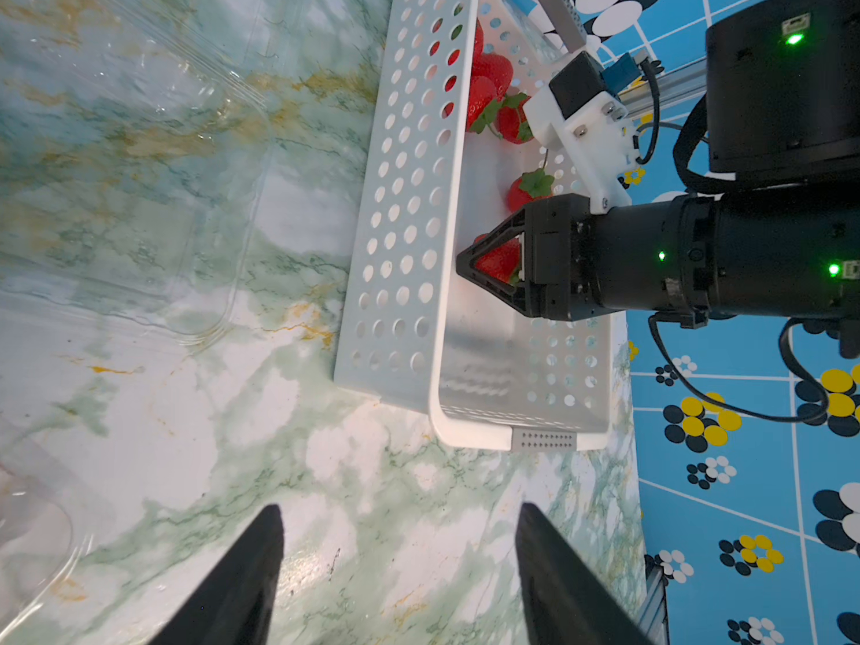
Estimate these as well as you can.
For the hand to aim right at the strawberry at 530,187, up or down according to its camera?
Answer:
Up
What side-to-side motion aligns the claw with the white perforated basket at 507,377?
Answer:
Right 10.2 cm
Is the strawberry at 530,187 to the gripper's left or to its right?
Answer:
Right
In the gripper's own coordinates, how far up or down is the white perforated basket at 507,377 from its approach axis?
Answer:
Down 12.1 cm
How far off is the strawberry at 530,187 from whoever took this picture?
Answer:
33.4 cm
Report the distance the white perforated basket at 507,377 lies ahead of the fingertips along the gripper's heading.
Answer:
21.9 cm
